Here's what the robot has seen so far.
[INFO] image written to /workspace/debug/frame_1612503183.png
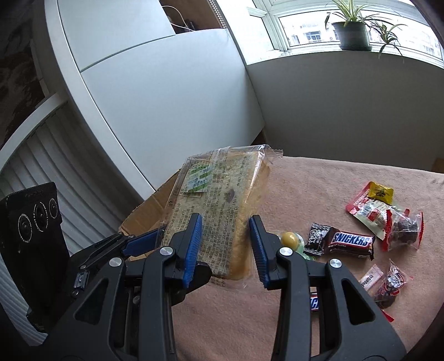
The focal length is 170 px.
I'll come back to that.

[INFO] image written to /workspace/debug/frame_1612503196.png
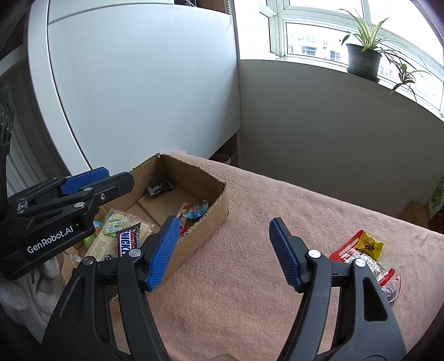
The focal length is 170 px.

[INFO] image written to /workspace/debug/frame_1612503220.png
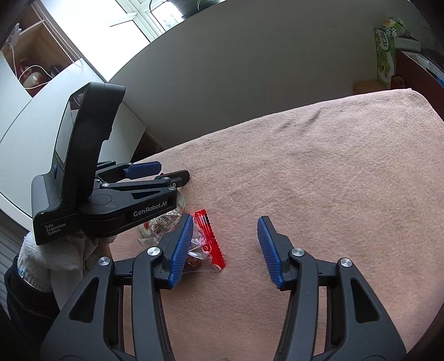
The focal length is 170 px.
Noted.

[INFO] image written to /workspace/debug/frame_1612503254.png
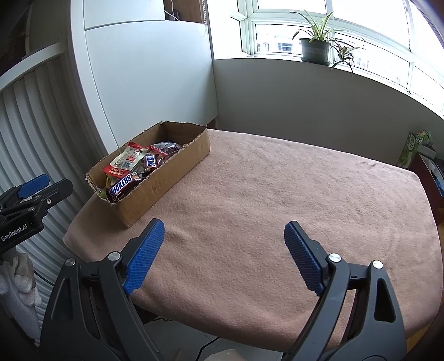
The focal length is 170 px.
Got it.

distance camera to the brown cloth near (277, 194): 28.3 cm.
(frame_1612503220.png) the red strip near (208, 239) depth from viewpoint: 13.6 cm.
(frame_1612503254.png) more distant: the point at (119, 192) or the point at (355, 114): The point at (355, 114).
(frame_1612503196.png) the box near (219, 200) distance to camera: 20.3 cm.
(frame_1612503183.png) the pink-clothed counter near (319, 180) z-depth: 27.5 cm.
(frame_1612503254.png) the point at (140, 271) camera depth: 7.0 cm.
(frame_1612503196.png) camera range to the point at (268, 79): 56.4 cm.
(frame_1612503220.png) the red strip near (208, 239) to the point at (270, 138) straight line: 12.1 cm.
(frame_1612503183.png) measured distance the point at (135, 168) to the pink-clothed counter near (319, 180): 38.2 cm.
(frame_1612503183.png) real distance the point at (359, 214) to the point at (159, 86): 50.0 cm.
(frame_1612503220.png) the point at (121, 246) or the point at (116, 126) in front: The point at (121, 246).
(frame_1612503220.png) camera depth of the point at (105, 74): 53.5 cm.
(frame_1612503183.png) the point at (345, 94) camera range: 48.3 cm.
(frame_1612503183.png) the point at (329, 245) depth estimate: 17.9 cm.
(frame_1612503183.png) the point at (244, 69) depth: 65.2 cm.
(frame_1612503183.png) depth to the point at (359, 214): 18.8 cm.
